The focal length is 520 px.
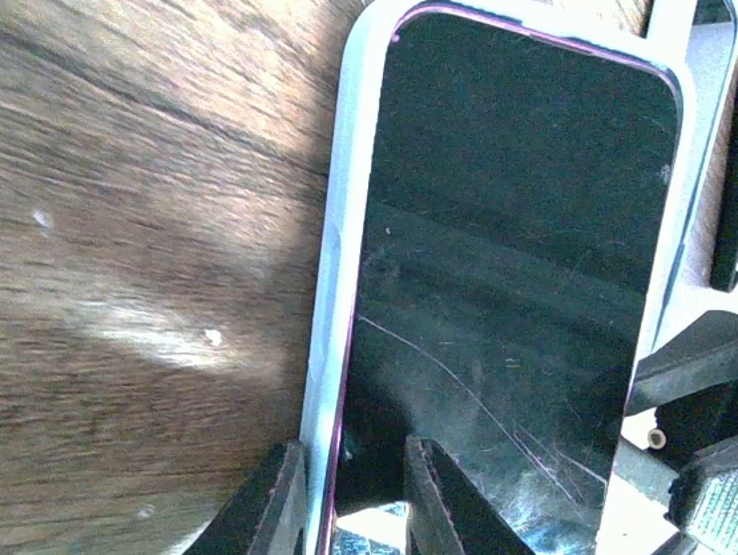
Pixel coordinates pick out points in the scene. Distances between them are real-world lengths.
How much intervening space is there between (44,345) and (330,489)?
2.11 inches

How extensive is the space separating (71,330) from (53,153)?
0.02 meters

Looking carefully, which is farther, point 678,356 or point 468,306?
point 678,356

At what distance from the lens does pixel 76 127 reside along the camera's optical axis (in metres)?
0.06

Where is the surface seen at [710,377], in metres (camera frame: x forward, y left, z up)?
(0.150, -0.097, -0.028)

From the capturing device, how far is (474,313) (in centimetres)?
9.7

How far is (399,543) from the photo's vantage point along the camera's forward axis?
10.2cm

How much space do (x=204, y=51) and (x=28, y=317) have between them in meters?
0.04

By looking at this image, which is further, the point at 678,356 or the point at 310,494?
the point at 678,356

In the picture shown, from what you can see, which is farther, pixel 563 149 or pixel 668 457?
pixel 668 457

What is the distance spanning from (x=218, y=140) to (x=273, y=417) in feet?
0.16

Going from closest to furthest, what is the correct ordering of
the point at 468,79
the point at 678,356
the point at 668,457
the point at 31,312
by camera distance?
the point at 31,312 < the point at 468,79 < the point at 678,356 < the point at 668,457

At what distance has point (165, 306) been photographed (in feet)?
0.24

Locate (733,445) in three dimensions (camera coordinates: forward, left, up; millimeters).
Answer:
(109, -76, -35)

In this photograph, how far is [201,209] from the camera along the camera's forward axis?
7.5 centimetres

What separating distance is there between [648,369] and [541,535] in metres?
0.05

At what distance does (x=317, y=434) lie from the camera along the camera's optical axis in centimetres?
8.9

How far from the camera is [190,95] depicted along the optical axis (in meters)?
0.07

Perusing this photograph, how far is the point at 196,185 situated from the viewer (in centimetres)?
7.3

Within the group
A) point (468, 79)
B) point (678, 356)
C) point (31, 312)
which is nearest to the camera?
point (31, 312)

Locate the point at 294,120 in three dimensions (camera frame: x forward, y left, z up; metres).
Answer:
(0.083, 0.012, 0.025)

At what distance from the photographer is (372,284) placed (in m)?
0.09
